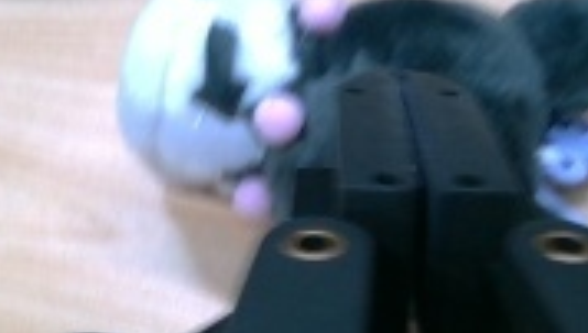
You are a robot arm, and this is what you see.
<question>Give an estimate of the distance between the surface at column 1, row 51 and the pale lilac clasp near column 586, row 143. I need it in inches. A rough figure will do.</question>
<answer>about 8 in</answer>
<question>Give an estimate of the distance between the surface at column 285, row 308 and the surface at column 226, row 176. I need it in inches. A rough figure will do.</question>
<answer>about 4 in</answer>
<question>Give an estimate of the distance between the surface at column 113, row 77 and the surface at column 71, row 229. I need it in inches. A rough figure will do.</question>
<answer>about 2 in</answer>
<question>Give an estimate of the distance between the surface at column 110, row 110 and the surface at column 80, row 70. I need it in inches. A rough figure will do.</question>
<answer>about 1 in</answer>
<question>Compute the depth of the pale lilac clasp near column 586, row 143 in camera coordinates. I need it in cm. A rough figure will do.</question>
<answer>about 16 cm</answer>
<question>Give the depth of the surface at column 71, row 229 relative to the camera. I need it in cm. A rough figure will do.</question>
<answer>about 20 cm</answer>
